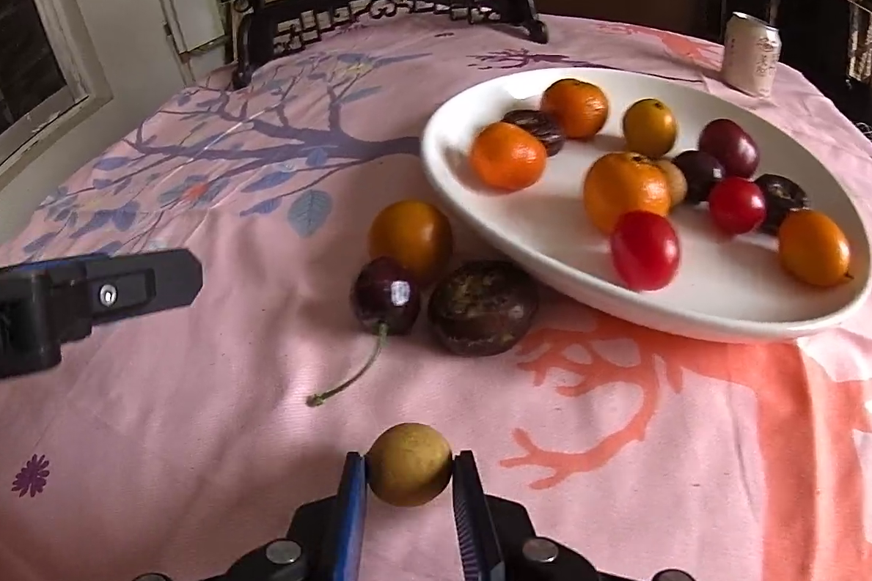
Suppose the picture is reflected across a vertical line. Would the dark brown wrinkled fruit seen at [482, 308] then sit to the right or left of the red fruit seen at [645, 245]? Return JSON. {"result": "right"}
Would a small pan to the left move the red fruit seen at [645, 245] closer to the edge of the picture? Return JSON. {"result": "yes"}
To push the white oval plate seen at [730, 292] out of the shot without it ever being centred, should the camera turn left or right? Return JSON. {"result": "left"}
